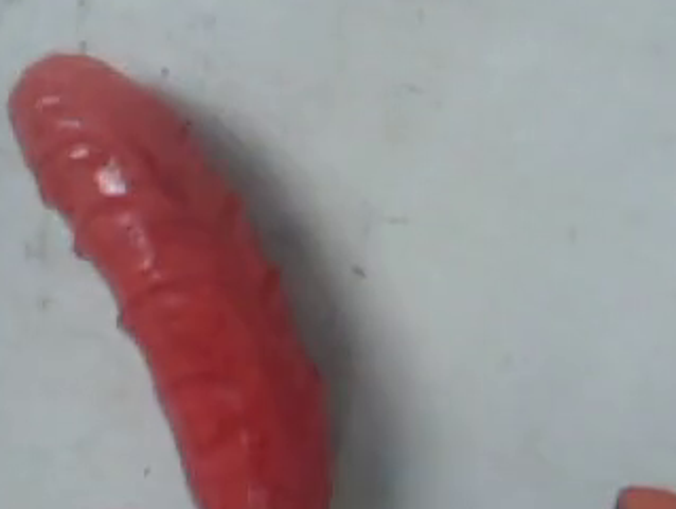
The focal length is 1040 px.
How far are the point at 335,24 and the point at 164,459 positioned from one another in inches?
3.44

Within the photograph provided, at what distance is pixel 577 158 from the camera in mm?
187

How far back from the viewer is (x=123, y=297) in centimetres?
17.0

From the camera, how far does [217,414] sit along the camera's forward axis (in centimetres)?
16.5

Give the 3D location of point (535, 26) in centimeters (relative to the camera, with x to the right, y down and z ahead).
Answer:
(3.6, -4.1, 18.9)

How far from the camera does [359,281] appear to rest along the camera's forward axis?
193mm

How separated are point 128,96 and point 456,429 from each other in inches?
3.24

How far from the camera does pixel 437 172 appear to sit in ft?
0.627

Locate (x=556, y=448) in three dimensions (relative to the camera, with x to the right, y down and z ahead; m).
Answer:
(0.040, 0.035, 0.188)

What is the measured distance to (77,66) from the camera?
0.578 feet

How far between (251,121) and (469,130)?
0.040 m

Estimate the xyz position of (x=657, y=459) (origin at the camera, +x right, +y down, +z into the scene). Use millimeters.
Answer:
(58, 37, 185)

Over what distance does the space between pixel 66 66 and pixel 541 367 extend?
9.7 centimetres

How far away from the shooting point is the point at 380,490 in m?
0.193

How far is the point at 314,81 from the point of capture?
195 mm

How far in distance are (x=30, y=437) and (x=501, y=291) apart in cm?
9.4

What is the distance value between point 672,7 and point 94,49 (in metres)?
0.106

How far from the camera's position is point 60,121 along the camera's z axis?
0.173m
